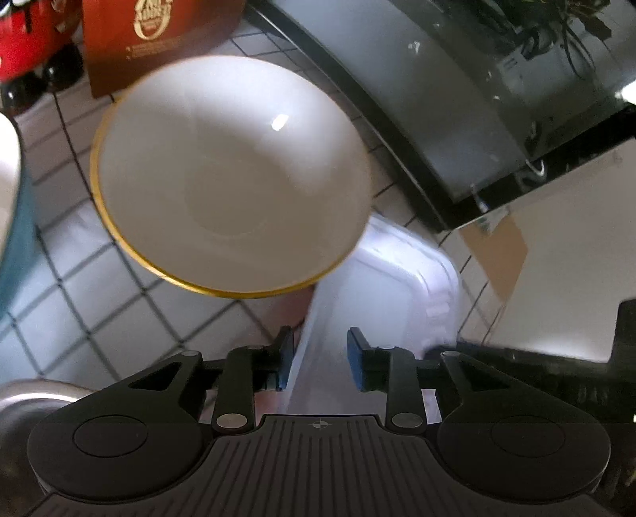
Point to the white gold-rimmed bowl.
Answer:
[233, 175]

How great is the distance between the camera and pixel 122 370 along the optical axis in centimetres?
14.1

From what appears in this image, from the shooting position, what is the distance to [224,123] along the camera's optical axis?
174 mm

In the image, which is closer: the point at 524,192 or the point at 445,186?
the point at 524,192

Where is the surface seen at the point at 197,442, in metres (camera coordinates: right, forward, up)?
(-0.025, 0.050, -0.037)

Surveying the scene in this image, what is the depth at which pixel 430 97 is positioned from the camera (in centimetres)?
20.7

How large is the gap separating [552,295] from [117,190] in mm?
550

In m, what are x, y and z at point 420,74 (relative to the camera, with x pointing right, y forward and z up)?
(0.084, 0.200, 0.156)

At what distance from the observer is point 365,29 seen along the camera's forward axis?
201 millimetres

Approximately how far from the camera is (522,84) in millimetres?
146

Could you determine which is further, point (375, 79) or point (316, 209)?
point (375, 79)

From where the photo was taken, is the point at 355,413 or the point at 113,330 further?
the point at 355,413

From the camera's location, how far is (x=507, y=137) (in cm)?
17.9

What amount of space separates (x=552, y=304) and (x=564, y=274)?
59mm

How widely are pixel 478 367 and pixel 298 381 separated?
132mm

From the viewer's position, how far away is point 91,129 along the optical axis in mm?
163

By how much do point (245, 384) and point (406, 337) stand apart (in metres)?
0.180

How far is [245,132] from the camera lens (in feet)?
0.601
